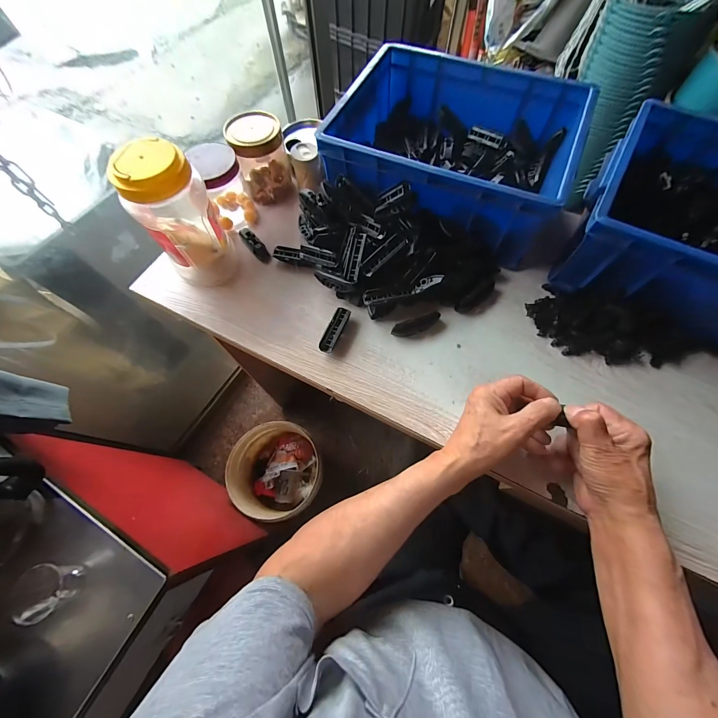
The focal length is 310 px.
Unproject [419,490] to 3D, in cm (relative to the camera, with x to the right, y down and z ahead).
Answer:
(6.1, 13.4, 31.7)

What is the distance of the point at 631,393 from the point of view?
0.402m

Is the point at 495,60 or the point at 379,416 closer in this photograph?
the point at 379,416

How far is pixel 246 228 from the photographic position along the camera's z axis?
52.6cm

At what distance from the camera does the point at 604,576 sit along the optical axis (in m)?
0.292

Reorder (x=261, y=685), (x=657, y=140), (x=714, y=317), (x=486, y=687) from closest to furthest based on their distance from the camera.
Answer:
(x=261, y=685) → (x=486, y=687) → (x=714, y=317) → (x=657, y=140)

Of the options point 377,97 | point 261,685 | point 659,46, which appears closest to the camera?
point 261,685

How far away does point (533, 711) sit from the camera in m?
0.262

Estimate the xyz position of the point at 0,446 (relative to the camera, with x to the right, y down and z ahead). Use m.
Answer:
(-0.544, 0.134, 0.472)

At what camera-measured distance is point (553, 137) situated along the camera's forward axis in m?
0.501

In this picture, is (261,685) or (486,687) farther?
(486,687)

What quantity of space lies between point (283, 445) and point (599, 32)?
169.4cm

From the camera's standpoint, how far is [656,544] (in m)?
0.268

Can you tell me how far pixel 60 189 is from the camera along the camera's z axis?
3.121 feet

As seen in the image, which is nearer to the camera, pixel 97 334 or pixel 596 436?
pixel 596 436

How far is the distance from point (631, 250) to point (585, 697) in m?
0.555

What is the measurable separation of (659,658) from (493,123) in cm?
69.5

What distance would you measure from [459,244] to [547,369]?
0.213 metres

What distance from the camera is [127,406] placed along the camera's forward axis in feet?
3.480

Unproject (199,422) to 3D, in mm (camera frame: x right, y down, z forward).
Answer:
(-565, 225, 1102)

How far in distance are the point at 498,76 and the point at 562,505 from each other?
61.4cm

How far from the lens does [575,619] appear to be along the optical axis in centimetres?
42.1

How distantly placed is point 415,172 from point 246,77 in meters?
2.403
